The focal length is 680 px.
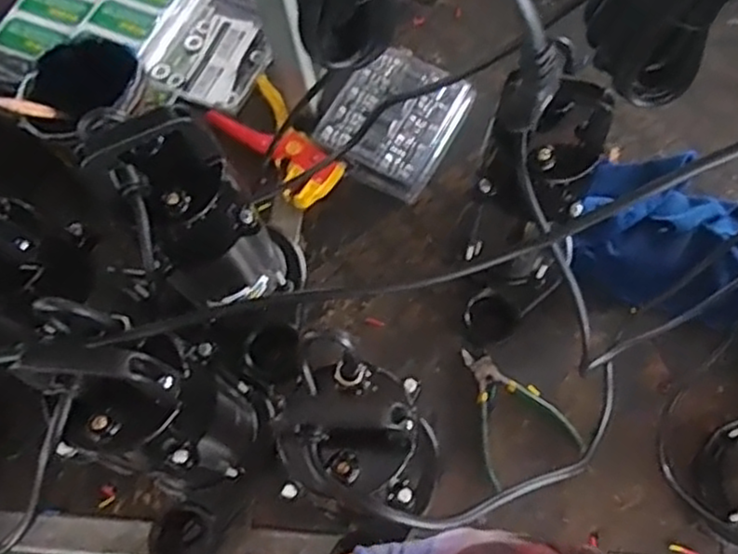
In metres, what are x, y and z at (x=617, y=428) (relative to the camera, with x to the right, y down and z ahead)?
(0.253, 0.154, 0.667)

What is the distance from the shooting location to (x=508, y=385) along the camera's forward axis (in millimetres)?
682

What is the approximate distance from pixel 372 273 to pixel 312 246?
75 millimetres

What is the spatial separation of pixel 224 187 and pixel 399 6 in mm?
484

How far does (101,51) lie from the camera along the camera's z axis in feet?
2.41

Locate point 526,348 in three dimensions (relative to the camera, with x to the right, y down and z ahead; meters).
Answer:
(0.163, 0.074, 0.684)

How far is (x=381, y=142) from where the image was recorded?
0.77 meters

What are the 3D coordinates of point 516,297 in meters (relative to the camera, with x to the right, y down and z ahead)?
(0.147, 0.020, 0.657)

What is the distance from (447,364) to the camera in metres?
0.69

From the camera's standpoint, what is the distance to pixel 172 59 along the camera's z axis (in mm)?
834

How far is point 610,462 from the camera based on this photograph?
658 millimetres

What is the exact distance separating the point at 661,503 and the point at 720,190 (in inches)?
14.38

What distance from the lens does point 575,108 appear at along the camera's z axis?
49.9cm

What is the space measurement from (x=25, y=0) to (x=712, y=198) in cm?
85.8

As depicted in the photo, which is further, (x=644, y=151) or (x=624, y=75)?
(x=644, y=151)

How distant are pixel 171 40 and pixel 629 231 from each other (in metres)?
0.59

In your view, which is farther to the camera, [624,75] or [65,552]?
[65,552]

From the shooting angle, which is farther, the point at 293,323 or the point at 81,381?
the point at 293,323

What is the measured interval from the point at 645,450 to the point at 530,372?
13.8 centimetres

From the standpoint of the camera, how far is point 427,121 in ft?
2.52

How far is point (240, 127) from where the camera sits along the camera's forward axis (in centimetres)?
78.3

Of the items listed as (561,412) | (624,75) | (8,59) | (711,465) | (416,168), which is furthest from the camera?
(8,59)

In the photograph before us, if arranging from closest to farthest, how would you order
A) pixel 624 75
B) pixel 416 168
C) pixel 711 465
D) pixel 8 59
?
pixel 624 75 < pixel 711 465 < pixel 416 168 < pixel 8 59
